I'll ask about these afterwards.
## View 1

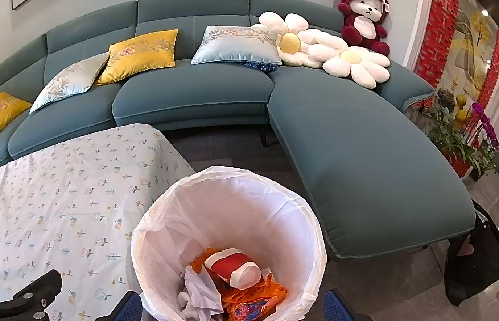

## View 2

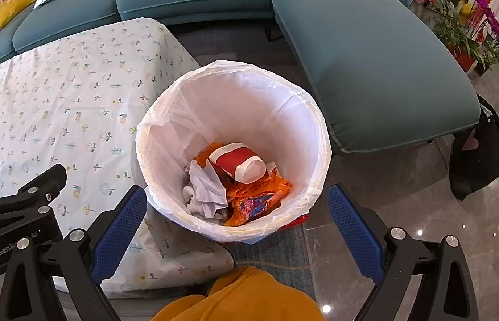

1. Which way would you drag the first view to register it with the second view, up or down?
up
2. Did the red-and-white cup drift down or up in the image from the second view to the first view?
down
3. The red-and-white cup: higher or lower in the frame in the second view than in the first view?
higher
